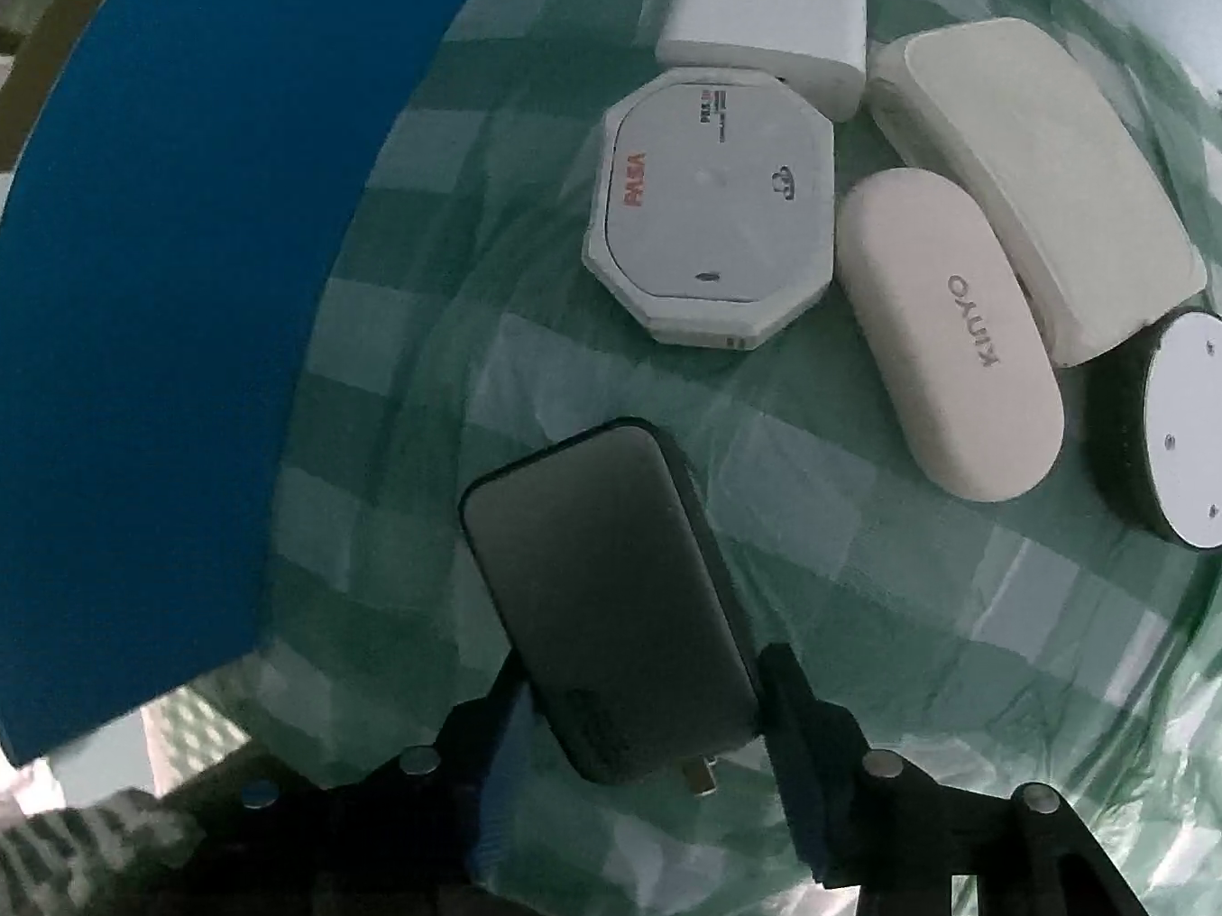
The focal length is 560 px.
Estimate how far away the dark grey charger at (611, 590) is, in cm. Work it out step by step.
Actual size ~ 6.6 cm
Endpoints: (552, 447), (683, 764)
Apparent size = sqrt((683 - 552)**2 + (764 - 447)**2) = 343 px
Depth = focal length * actual size / apparent size = 560 * 6.6 / 343 = 10.8 cm
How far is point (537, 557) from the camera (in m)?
0.102
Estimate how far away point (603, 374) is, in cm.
12.7
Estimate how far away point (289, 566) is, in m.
0.148
